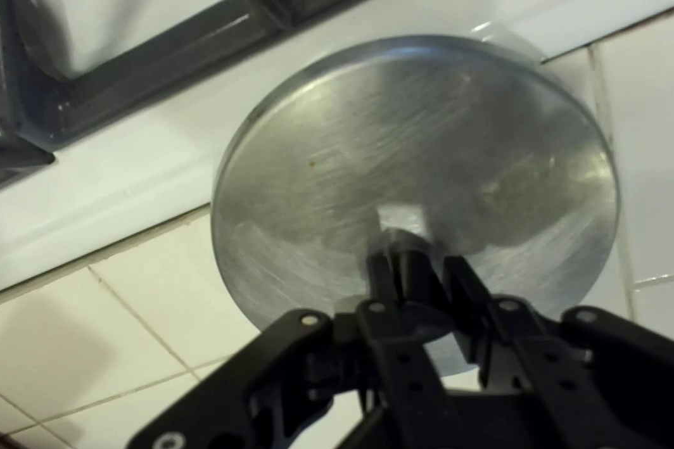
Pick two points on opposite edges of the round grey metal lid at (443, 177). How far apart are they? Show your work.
Actual size ~ 12.8 cm
Opposite edges: (215, 187), (613, 170)
Size in pixels = sqrt((613 - 215)**2 + (187 - 170)**2) = 398 px
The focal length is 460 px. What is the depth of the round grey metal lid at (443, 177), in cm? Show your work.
Depth = focal length * actual size / size in pixels = 460 * 12.8 / 398 = 14.8 cm
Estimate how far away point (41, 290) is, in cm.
22.8
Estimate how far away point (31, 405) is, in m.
0.276
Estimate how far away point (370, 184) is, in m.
0.151
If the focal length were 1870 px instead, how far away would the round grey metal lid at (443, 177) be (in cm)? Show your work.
Depth = focal length * actual size / size in pixels = 1870 * 12.8 / 398 = 60.1 cm
